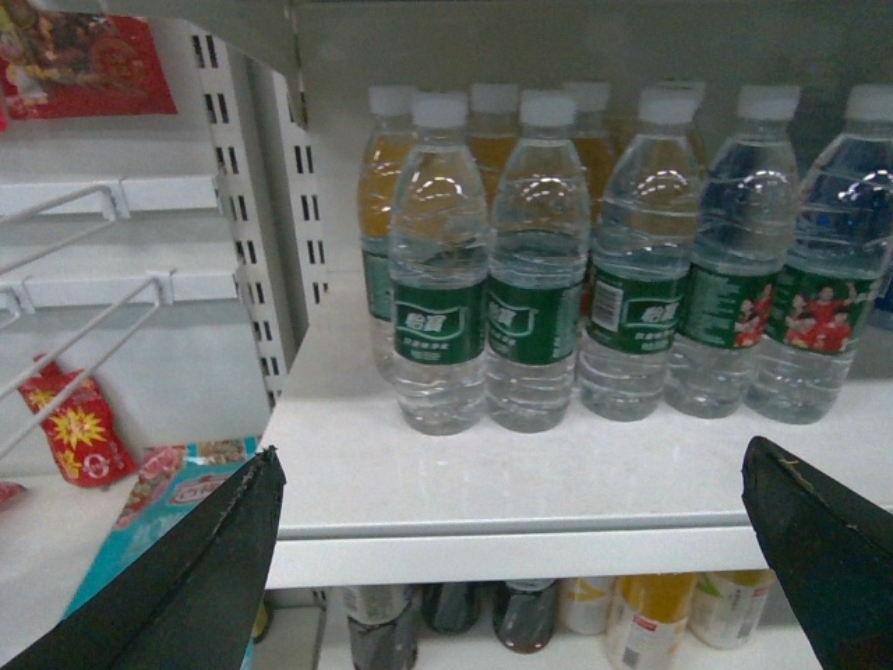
lateral correction for the green label at (532, 320): right: 36 mm
forward gap from the gripper tips along the gripper's axis to the green label at (532, 320): 237 mm
